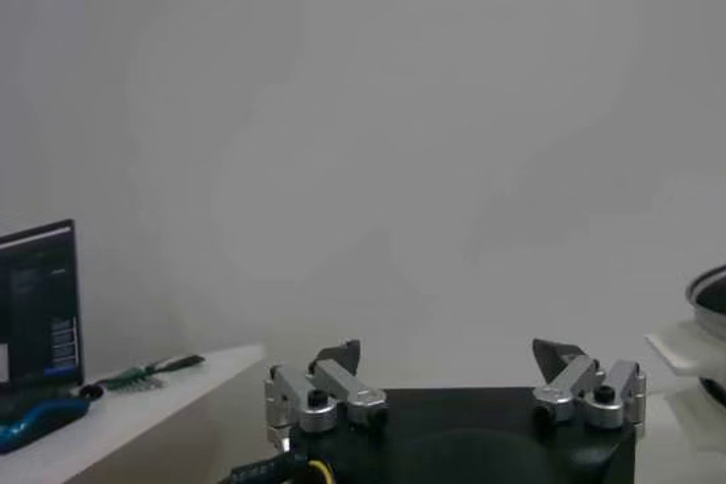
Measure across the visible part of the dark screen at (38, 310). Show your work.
Actual size ≈ 23.8 cm
Endpoints: (33, 227), (44, 385)
Apparent size = √((44 - 33)² + (385 - 227)²) = 158 px
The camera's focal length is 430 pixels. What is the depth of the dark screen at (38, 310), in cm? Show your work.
Distance = focal length × actual size / apparent size = 430 × 23.8 / 158 = 64.8 cm
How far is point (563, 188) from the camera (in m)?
0.651
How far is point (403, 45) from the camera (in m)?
0.673
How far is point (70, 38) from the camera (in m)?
0.779
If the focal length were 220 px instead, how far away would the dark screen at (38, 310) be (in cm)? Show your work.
Distance = focal length × actual size / apparent size = 220 × 23.8 / 158 = 33.1 cm
